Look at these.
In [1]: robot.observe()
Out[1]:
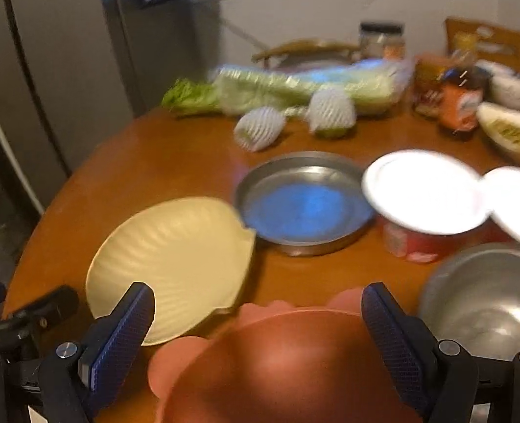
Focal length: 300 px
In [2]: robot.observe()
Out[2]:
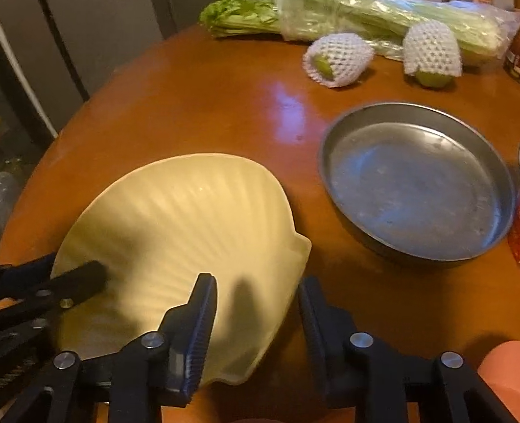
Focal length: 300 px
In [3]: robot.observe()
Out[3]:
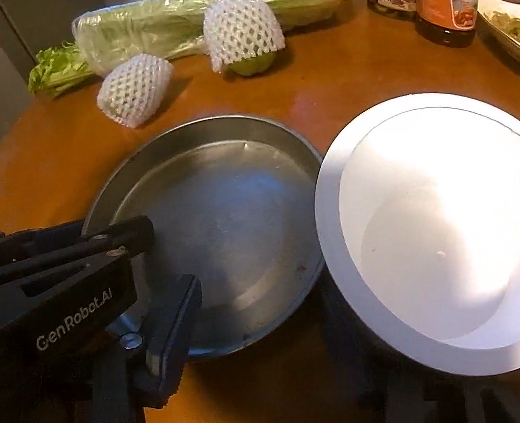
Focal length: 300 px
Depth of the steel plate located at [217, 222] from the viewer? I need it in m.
0.161 metres
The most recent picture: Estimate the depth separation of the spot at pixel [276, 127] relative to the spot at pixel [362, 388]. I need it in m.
0.097 metres
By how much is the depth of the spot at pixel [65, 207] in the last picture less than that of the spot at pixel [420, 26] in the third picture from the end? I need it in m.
0.867 metres
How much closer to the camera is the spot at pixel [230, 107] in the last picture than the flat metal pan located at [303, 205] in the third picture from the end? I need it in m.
0.084 metres
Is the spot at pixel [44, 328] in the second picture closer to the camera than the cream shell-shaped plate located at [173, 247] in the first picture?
yes
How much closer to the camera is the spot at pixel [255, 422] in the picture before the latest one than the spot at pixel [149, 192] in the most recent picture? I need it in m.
0.085 metres
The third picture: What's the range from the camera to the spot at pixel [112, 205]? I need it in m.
0.170 metres
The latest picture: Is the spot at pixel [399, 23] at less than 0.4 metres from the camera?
yes
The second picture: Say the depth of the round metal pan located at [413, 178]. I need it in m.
0.188 metres
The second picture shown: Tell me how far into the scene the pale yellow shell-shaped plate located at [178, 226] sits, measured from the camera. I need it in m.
0.181 metres
